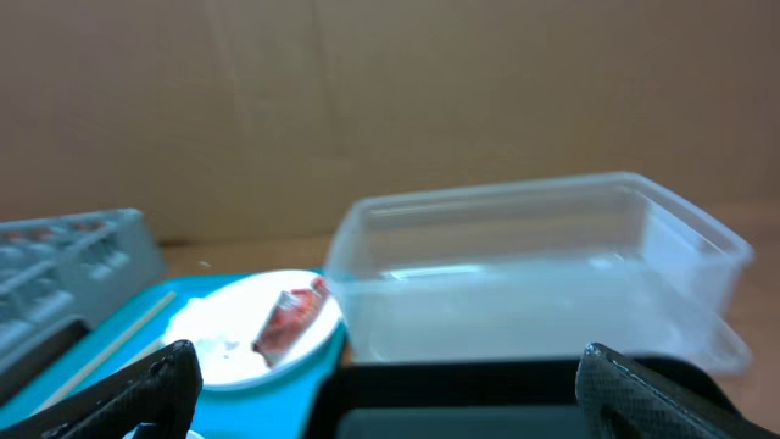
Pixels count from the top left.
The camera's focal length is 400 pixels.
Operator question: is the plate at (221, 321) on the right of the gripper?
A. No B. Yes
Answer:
A.
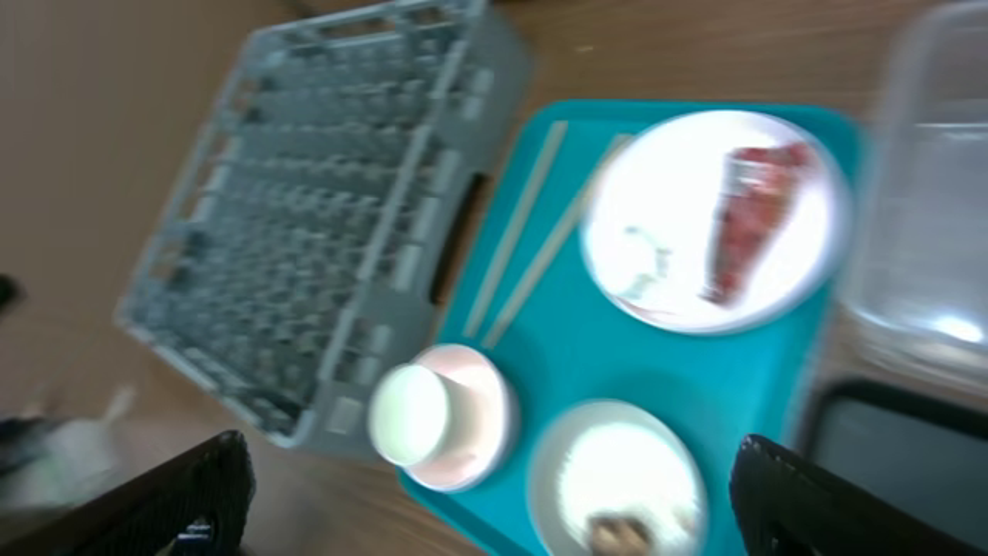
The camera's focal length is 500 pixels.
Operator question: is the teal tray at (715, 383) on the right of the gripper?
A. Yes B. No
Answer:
A.
